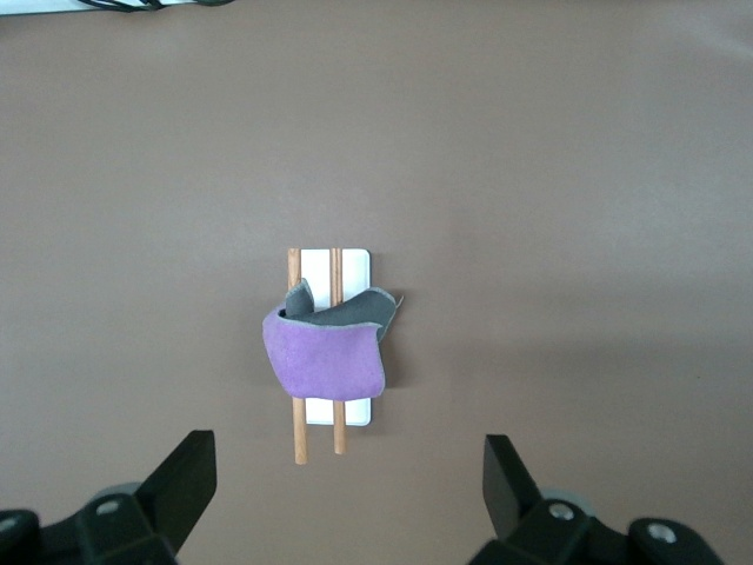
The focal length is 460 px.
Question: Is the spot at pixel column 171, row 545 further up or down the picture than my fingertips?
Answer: down

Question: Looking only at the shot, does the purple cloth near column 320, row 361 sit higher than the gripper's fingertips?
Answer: yes

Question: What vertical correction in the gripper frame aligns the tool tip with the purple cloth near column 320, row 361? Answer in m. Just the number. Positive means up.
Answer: -0.049

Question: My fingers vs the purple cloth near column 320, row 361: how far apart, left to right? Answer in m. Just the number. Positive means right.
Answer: -0.055

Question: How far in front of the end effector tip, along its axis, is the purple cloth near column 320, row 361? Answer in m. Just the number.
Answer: 0.332

